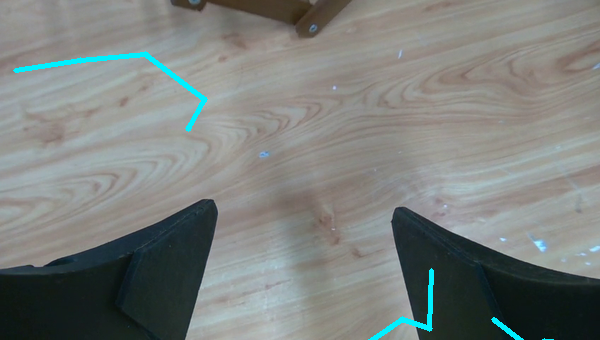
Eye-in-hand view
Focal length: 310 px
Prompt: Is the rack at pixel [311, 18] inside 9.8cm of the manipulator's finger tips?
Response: No.

